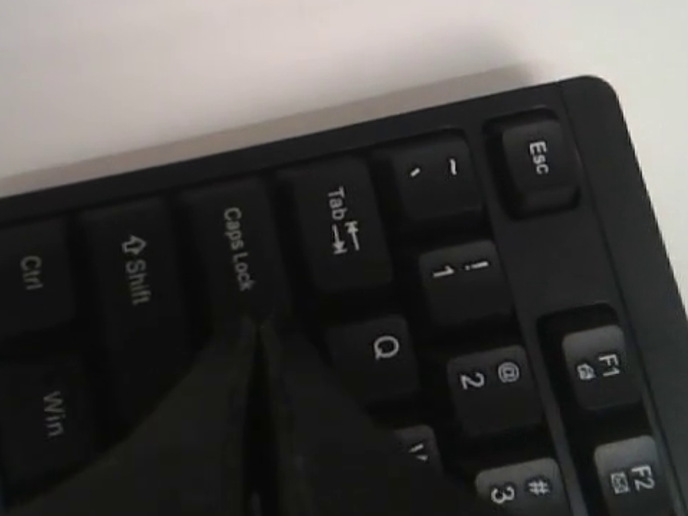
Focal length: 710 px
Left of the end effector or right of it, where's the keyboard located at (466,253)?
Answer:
Right.
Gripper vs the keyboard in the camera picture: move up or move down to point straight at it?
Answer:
Up.
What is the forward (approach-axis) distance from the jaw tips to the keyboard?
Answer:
11 millimetres.
